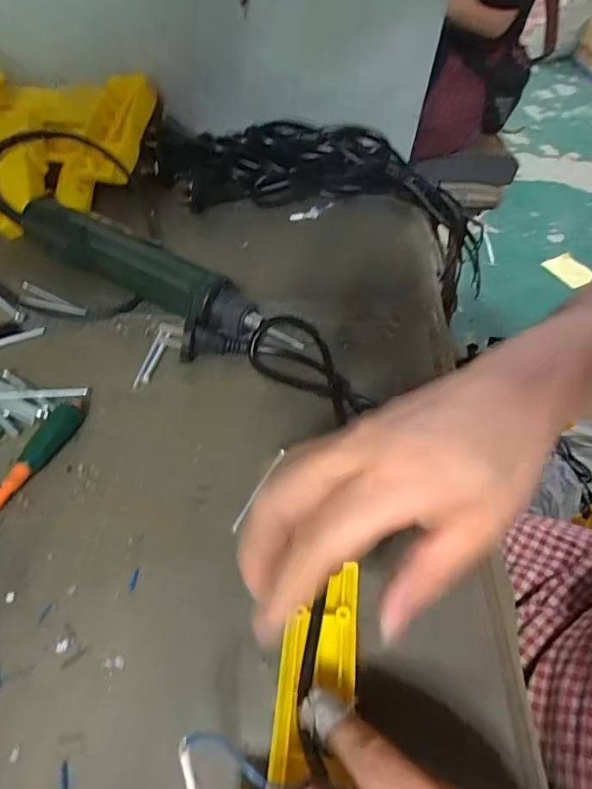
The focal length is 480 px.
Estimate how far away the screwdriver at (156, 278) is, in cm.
37.5
